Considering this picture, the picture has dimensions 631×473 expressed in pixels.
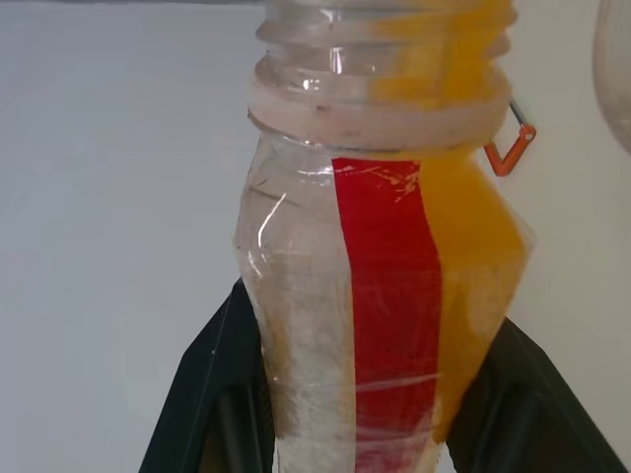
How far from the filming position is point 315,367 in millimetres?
64

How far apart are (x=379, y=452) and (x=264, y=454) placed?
0.021 metres

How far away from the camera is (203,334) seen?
0.228ft

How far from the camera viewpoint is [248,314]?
71 mm

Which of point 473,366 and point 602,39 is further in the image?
point 602,39

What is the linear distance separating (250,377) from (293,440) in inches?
0.86

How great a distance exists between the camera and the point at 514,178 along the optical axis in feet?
1.371

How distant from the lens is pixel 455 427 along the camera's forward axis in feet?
0.233

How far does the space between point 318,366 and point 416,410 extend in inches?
0.75

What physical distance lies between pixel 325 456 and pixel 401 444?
15 millimetres

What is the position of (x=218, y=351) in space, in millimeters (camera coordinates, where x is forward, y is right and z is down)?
(65, -17, 19)

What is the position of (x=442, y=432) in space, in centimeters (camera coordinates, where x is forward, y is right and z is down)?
(7.1, 2.3, 3.5)

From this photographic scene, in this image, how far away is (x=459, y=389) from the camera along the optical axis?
2.62 inches

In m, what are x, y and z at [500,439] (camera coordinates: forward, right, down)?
(0.063, 0.030, 0.033)

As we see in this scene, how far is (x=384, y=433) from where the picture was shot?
0.224 ft

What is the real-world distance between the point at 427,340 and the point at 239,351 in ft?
0.101

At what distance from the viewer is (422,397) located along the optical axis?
6.5 centimetres

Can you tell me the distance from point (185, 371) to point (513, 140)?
0.445 m

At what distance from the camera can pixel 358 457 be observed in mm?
72
